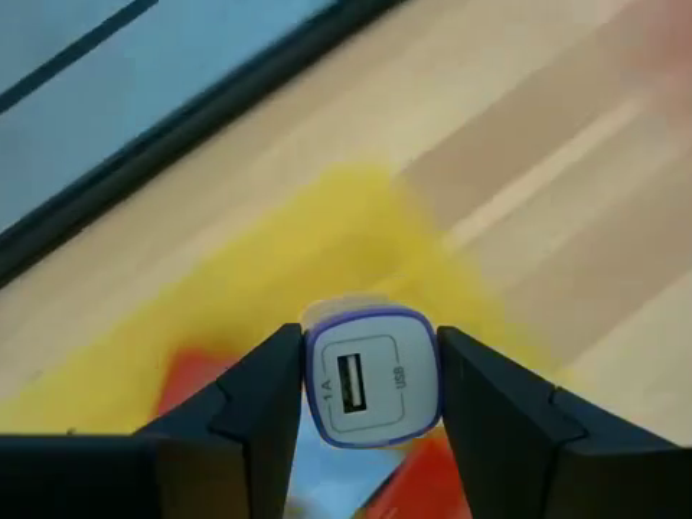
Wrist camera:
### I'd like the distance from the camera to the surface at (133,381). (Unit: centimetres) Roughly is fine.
Roughly 26 centimetres from the viewpoint.

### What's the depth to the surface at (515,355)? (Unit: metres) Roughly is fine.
0.25 metres or so.

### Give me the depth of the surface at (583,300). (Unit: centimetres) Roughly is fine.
It's 25 centimetres away.

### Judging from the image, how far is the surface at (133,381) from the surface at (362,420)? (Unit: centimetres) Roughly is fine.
Around 21 centimetres, point to point.

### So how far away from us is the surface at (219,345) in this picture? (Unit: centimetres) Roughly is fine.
Roughly 26 centimetres from the viewpoint.

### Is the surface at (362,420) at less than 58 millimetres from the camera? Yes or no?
no

